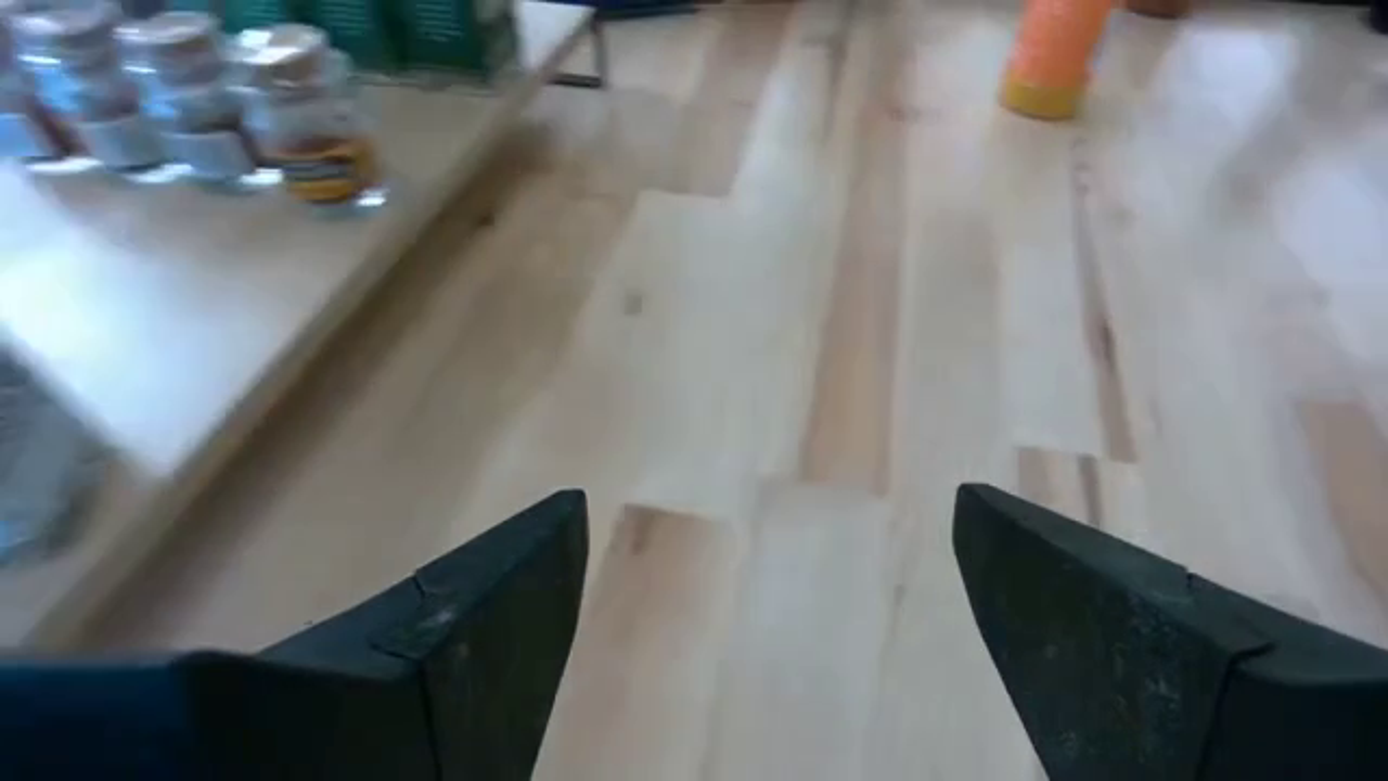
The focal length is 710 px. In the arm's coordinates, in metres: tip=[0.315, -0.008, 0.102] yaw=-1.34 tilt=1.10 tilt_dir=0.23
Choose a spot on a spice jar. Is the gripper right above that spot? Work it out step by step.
Spice jar: at (306, 122)
Spot straight below the gripper: (736, 745)
Offset right in the image ≈ -0.149 m
Offset up in the image ≈ 0.178 m
Image right, in the arm's axes = (cos(yaw), sin(yaw)) = (cos(-1.34), sin(-1.34)) = (0.229, -0.973)
Image up, in the arm's axes = (-sin(yaw), cos(yaw)) = (0.973, 0.229)
Move = offset right × image right + offset up × image up = -0.149 × (0.229, -0.973) + 0.178 × (0.973, 0.229) = (0.139, 0.186) m
Goal = tip + move = (0.315, -0.008) + (0.139, 0.186) = (0.454, 0.178) m
Distance to move = √(0.139² + 0.186²) = 0.232 m
Lined up (within 0.02 m)? 0.232 ≥ 0.02, so no
